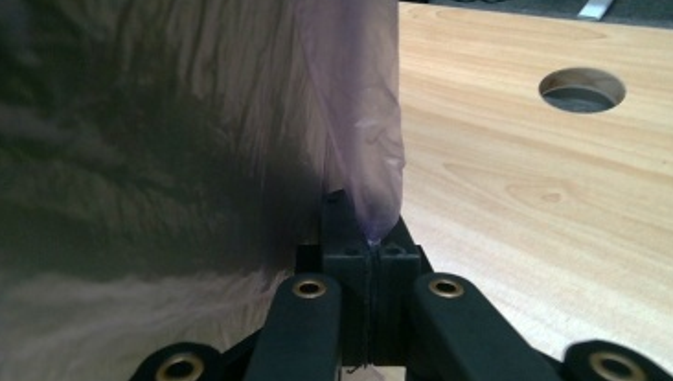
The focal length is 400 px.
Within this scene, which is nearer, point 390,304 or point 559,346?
point 390,304

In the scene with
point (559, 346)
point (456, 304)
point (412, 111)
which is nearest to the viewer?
point (456, 304)

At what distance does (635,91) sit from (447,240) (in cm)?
16.6

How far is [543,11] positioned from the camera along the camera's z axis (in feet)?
4.818

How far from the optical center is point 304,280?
7.2 centimetres

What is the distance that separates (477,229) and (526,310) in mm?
48

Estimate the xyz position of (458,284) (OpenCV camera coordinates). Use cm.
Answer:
(2.1, 1.7, 7.1)

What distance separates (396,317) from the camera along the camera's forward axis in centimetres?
7.9

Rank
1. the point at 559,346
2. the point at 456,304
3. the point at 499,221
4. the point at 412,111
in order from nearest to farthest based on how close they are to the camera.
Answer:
1. the point at 456,304
2. the point at 559,346
3. the point at 499,221
4. the point at 412,111

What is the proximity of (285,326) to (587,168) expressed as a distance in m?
0.231

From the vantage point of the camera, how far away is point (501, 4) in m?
1.556

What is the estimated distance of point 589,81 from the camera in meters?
0.290

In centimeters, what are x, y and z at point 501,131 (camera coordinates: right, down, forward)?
(10.6, -3.8, 26.3)

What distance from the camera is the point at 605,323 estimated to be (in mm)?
178

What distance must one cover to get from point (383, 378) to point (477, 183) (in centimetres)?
12.4

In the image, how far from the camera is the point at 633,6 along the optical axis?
138.0 centimetres

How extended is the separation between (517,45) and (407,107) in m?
0.108

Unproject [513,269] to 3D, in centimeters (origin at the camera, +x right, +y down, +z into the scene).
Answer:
(8.8, 3.9, 20.1)

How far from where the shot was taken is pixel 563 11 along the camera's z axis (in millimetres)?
1442

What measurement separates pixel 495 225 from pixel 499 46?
6.81 inches

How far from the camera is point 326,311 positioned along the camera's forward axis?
63 millimetres

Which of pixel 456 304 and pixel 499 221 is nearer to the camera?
pixel 456 304

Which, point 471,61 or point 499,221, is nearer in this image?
point 499,221
